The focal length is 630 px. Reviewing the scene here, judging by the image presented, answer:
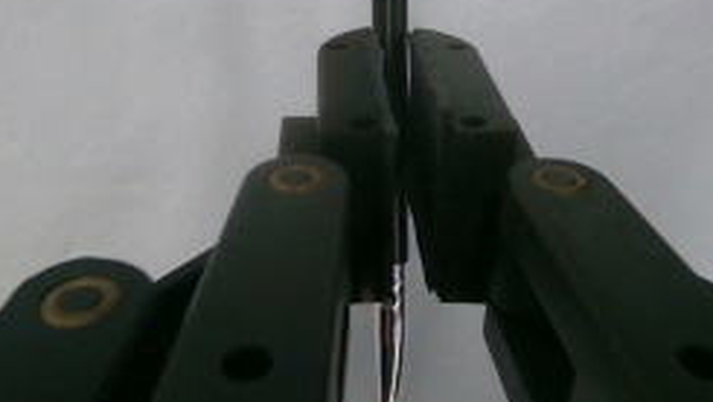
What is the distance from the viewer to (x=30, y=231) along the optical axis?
0.132 metres

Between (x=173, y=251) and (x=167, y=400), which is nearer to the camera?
(x=167, y=400)

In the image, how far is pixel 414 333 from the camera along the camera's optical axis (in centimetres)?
13.8

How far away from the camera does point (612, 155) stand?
0.143 m

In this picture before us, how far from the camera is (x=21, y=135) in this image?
0.131 meters

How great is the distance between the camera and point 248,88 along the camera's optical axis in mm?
135

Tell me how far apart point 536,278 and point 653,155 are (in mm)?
87

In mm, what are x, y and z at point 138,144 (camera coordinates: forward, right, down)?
(133, -46, -12)

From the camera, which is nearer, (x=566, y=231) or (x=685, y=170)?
(x=566, y=231)

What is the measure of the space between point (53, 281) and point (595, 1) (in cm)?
12.5

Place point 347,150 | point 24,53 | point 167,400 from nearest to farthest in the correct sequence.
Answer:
point 167,400, point 347,150, point 24,53

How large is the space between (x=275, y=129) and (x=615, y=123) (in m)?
0.077

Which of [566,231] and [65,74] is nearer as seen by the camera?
[566,231]

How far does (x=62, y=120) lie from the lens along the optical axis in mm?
132

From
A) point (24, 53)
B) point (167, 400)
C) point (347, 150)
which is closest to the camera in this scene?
point (167, 400)

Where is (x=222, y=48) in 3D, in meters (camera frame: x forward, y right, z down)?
(0.134, -0.029, -0.033)

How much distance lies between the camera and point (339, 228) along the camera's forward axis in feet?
0.239

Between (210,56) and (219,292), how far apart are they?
0.083m

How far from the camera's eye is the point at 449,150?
0.085m

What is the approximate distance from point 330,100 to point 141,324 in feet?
0.147

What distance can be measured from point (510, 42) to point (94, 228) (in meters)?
0.099

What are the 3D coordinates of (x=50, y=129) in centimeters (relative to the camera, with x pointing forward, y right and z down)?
(13.2, -6.4, -1.5)

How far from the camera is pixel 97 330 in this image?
0.061m
